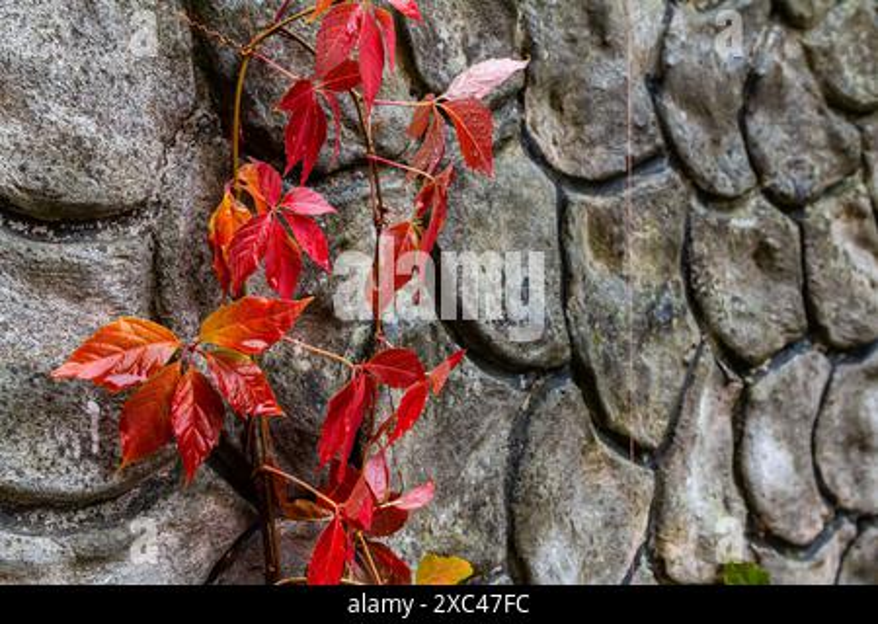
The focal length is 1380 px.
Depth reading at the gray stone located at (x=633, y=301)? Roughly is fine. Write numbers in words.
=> one hundred eighteen centimetres
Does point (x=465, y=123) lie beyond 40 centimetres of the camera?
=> yes
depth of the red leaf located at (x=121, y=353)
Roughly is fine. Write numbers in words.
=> eighty-two centimetres
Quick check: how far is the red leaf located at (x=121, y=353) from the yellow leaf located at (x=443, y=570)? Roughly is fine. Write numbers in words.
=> thirty centimetres
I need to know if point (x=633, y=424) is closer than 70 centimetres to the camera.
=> no
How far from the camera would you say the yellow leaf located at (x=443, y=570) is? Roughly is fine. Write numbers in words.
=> ninety-eight centimetres
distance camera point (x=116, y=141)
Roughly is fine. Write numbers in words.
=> ninety centimetres
